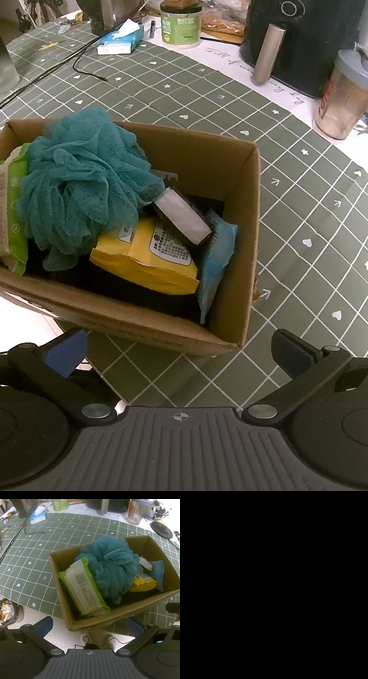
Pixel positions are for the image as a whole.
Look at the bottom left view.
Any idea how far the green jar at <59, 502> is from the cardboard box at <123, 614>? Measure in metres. Approximately 0.642 m.
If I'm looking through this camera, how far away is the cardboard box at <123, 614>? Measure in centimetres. Approximately 18.4 cm.
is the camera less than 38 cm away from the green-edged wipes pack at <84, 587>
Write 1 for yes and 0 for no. 1
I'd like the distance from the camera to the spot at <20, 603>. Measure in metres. Approximately 0.345 m.
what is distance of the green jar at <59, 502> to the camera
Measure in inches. Approximately 19.2 in.
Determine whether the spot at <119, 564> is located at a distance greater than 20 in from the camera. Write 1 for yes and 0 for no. 0
